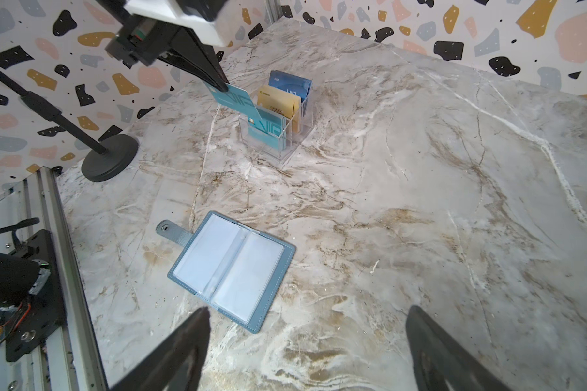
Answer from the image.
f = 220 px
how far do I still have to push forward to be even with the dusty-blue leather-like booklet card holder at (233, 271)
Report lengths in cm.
15.0 centimetres
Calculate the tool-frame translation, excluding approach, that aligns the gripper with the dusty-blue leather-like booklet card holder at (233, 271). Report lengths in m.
0.099 metres to the left, 0.123 metres down
